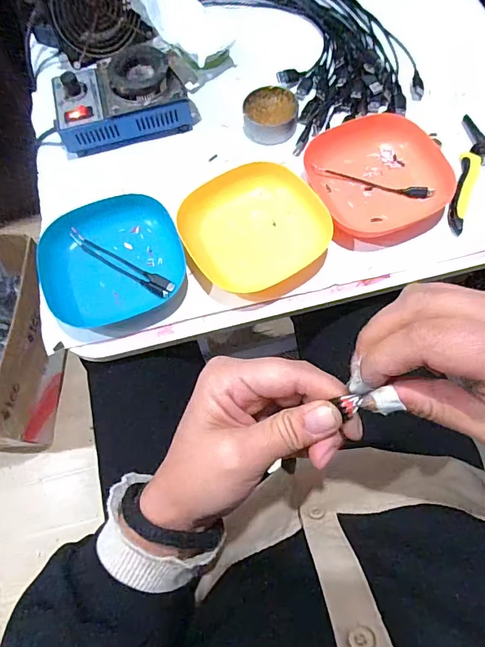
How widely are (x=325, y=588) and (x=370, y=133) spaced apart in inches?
17.56

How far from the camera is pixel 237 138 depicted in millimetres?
500

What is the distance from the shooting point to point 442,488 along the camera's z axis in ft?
0.964

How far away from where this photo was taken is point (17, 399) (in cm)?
76.6

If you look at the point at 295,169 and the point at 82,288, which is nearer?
the point at 82,288

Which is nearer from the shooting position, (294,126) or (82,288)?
(82,288)

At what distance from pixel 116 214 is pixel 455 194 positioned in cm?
35.4

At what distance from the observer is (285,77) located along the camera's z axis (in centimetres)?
51.3

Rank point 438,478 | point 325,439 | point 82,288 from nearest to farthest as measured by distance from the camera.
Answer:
point 325,439, point 438,478, point 82,288

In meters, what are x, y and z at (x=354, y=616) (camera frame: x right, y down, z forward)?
(0.054, 0.142, 0.205)

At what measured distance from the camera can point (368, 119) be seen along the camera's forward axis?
474 mm

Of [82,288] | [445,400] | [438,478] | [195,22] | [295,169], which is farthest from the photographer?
[195,22]

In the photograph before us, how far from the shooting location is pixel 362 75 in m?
0.506

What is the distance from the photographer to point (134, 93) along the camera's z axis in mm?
478

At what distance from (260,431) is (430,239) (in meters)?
0.323

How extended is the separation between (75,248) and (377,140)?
1.150 ft

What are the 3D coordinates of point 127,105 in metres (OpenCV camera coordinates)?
(-0.130, -0.246, 0.476)

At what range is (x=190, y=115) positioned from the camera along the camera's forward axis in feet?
1.651

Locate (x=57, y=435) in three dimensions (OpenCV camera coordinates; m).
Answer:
(-0.401, 0.243, 0.917)

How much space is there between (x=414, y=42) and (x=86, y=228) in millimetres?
468

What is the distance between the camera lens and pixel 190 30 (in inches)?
20.23

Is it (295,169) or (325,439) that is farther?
(295,169)

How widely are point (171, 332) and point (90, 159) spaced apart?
0.252 m
